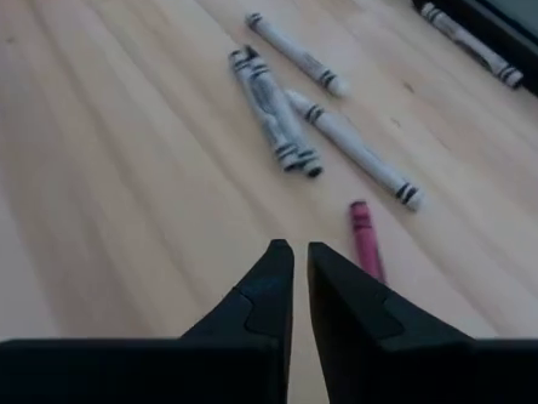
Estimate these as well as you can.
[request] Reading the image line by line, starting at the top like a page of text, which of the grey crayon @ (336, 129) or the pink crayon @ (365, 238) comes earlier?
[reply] the grey crayon
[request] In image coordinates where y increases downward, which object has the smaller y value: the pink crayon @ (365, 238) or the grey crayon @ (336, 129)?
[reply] the grey crayon
